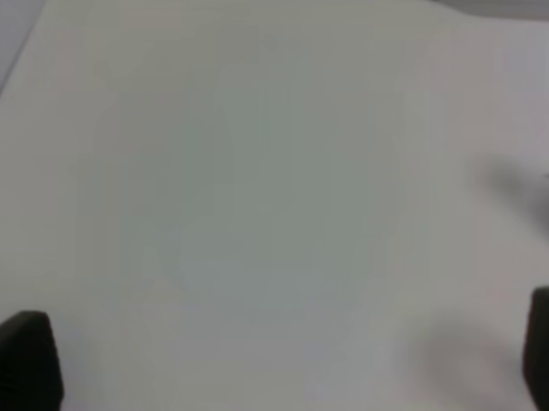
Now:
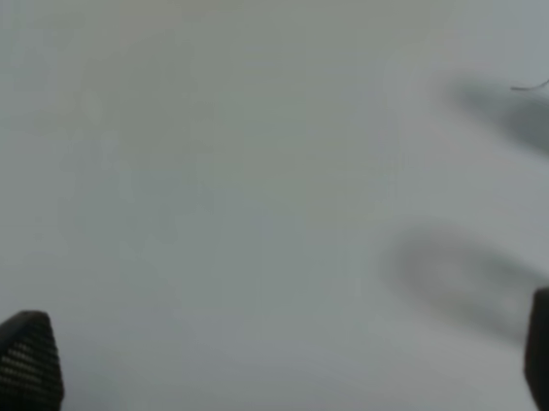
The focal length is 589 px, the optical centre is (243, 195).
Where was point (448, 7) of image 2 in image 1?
[467, 87]
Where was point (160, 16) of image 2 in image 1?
[176, 72]
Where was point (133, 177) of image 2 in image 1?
[137, 249]
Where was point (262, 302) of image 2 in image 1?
[261, 402]
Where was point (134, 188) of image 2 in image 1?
[137, 261]
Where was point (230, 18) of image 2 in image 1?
[246, 81]
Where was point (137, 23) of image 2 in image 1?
[151, 79]
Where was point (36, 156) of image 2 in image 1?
[39, 219]
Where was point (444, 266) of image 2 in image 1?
[449, 376]
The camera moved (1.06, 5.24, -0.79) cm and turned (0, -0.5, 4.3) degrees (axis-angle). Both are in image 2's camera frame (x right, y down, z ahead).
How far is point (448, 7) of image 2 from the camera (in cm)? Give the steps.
In image 1: (467, 87)
Lens distortion: small
Without the rotation = (467, 87) rotated by (0, 0.5, -4.3) degrees = (464, 70)
Parallax in y = 70 - 7 = 63 px
Pixels from centre = 70 - 195 = -125 px
Depth = (focal length × move down - pixels from centre × move ahead) / parallax = (589 × 5.24 - (-125) × (-0.79)) / 63 = (3086.36 - 98.75) / 63 = 2987.61 / 63 = 47.4 cm
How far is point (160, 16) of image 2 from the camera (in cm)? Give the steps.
In image 1: (176, 72)
Lens distortion: small
Without the rotation = (176, 72) rotated by (0, 0.5, -4.3) degrees = (172, 77)
Parallax in y = 77 - 16 = 61 px
Pixels from centre = 77 - 195 = -118 px
Depth = (focal length × move down - pixels from centre × move ahead) / parallax = (589 × 5.24 - (-118) × (-0.79)) / 61 = (3086.36 - 93.22) / 61 = 2993.14 / 61 = 49.1 cm
